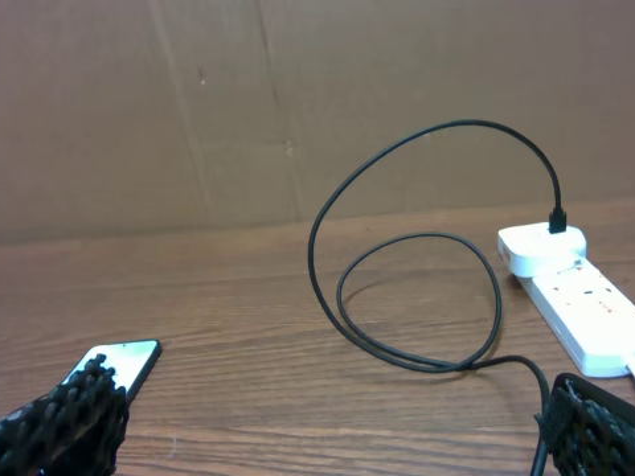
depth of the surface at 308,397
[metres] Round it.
0.34 metres
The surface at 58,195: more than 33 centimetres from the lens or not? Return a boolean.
True
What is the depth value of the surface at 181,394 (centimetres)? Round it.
37 centimetres
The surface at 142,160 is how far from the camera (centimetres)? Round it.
67 centimetres
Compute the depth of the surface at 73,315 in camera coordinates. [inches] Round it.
20 inches
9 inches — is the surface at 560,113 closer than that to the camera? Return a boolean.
False
